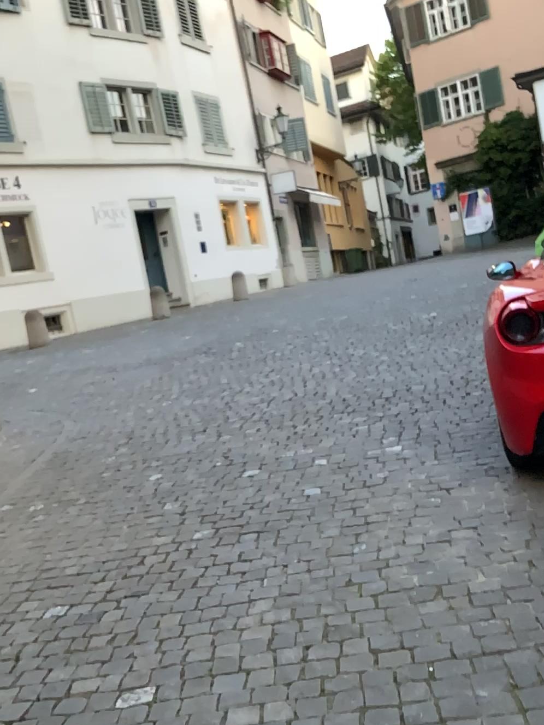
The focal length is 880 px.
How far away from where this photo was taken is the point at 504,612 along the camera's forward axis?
2879 millimetres

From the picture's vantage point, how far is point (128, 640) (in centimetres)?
324

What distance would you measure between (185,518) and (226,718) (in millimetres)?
2125

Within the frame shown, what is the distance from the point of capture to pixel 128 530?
4.61m

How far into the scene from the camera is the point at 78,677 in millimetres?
3007

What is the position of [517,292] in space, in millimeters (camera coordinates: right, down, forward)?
(1112, -315, 3963)

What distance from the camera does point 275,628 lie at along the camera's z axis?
3.11m

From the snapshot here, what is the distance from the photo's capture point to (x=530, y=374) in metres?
3.71

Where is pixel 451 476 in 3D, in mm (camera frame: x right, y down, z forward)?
(903, 576, 4383)

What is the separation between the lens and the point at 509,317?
3.91m

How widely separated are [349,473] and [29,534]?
180 cm

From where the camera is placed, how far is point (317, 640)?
2.95 m

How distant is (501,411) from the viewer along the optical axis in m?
4.02

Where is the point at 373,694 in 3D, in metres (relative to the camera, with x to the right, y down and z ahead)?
(0.30, 0.97, 2.55)
